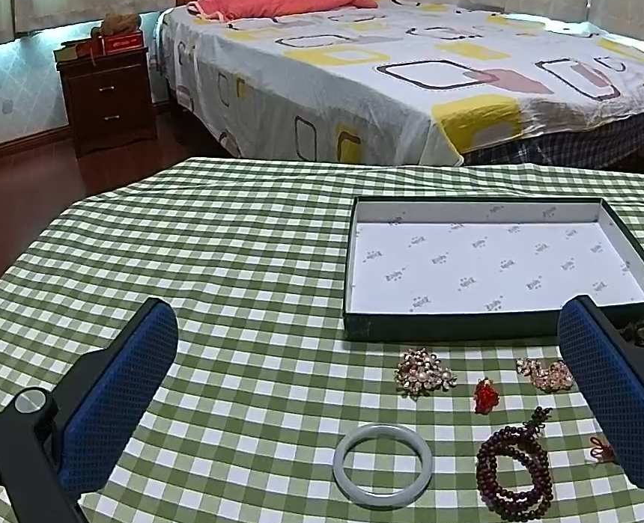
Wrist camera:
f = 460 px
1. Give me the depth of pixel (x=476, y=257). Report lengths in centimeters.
50.4 centimeters
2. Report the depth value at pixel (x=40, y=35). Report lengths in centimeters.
189.3 centimeters
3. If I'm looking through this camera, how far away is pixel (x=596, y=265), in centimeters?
47.0 centimeters
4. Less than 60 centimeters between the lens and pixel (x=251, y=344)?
yes
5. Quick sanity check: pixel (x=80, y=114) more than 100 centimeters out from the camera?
yes
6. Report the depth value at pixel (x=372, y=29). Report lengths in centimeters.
148.5 centimeters
